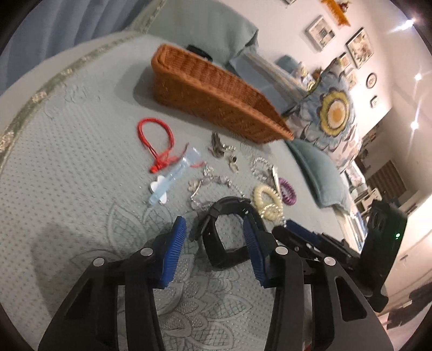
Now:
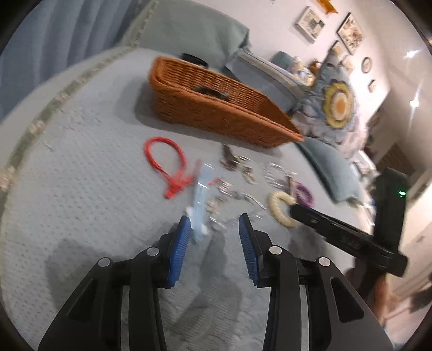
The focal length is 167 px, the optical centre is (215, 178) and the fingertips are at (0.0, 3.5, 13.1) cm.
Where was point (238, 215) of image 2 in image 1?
[217, 198]
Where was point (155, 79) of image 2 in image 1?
[158, 62]
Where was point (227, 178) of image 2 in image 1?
[212, 164]
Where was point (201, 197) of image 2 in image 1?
[184, 176]
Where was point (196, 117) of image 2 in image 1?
[191, 103]
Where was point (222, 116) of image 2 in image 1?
[217, 105]
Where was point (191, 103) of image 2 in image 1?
[188, 89]
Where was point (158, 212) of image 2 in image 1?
[141, 184]
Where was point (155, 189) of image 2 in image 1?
[142, 163]
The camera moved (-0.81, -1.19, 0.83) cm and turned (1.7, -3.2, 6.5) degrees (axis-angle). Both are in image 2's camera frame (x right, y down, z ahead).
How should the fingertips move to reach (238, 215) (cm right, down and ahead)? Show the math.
Match in image 1: (217, 198)
Lens distortion: small
With the camera's turn undone = (217, 198) rotated by (-1.7, 3.2, -6.5) degrees = (229, 202)
Parallax in y = 202 - 215 = -13 px
Pixels from centre = 202 - 178 = 24 px
Depth = (focal length × move down - pixels from centre × move ahead) / parallax = (167 × (-1.19) - 24 × 0.83) / (-13) = (-198.73 - 19.92) / (-13) = -218.65 / (-13) = 16.8 cm
Right of the camera = (x - centre x) × depth / focal length = (238 - 215) × 16.8 / 167 = 2.3 cm
Down from the camera = (y - centre y) × depth / focal length = (215 - 178) × 16.8 / 167 = 3.7 cm
Offset = (right, down, depth) - fingertips = (2.3, 3.7, 16.8) - (0.0, 3.5, 13.1) = (2.3, 0.2, 3.7) cm
Between the fingers? no
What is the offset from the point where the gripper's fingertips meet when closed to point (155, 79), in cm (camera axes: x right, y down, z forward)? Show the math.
Match in image 1: (158, 62)
Lens distortion: too large to triangulate
Depth ≈ 16.0 cm
Right of the camera ≈ -7.0 cm
Down from the camera ≈ -11.6 cm
Offset = (right, down, depth) - fingertips = (-7.0, -11.6, 16.0) - (0.0, 3.5, 13.1) = (-7.0, -15.1, 2.9) cm
Between the fingers? no
